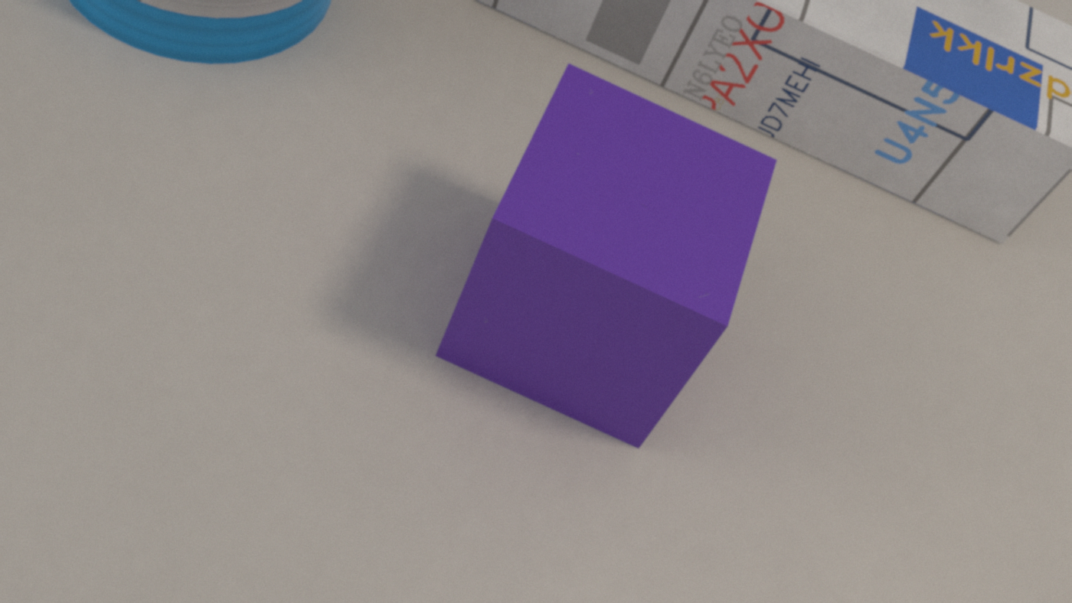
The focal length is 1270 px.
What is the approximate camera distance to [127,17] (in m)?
0.291

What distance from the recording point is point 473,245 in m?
0.292

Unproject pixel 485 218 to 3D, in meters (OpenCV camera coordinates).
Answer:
(-0.012, -0.020, 0.298)

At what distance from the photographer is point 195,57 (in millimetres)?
298

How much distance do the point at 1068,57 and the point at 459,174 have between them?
16.6cm

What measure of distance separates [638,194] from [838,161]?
0.368 feet

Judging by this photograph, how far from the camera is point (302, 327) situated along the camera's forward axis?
267 mm

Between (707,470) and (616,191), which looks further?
(707,470)

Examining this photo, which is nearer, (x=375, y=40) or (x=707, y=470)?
(x=707, y=470)

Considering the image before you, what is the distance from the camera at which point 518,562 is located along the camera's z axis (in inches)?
9.83

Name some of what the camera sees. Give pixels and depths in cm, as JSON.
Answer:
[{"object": "cube", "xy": [609, 259], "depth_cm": 23.7}]

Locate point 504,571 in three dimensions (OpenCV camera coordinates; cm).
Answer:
(-0.6, 5.3, 24.8)

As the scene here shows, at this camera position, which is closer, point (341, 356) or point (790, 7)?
point (341, 356)

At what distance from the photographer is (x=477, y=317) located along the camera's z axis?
0.257m

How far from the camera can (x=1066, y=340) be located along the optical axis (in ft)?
1.084

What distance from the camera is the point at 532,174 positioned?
0.244 metres

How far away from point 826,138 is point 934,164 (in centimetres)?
2.9

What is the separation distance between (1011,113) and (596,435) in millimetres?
136
